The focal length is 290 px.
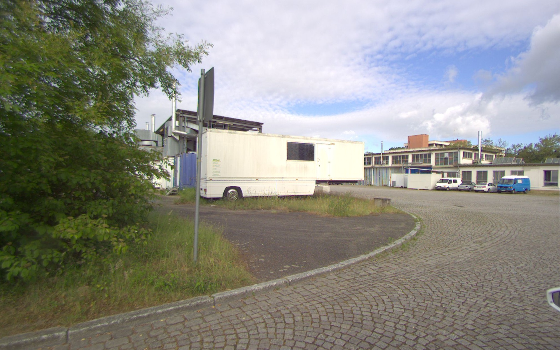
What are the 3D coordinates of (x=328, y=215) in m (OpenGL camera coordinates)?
(1.68, -1.35, -10.43)

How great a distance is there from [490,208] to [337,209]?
407 inches

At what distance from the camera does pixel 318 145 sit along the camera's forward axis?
17.2 metres

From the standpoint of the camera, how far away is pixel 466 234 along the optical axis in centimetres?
801

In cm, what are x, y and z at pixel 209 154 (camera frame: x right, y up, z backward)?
(-358, 105, -1413)

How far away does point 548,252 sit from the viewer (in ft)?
20.3

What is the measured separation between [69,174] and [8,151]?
1344 mm

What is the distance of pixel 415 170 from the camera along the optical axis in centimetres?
5075

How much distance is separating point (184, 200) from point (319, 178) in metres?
7.90

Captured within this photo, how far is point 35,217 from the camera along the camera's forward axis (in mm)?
4131

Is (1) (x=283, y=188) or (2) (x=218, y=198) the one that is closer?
(2) (x=218, y=198)

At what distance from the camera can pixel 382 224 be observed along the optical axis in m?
8.94

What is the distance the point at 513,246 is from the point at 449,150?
5332 centimetres

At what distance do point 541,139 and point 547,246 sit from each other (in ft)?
322

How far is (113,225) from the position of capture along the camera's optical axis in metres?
5.32

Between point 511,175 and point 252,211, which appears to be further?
point 511,175

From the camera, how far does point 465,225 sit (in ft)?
32.1

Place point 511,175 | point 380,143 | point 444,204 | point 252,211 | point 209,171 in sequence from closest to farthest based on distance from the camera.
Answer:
point 252,211
point 209,171
point 444,204
point 511,175
point 380,143

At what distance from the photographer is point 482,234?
8176 millimetres

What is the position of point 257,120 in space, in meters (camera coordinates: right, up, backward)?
(-2.53, 5.71, -29.92)

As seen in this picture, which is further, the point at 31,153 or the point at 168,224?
the point at 168,224

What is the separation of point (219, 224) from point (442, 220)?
821 centimetres

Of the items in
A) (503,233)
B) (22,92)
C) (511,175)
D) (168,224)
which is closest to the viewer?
(22,92)
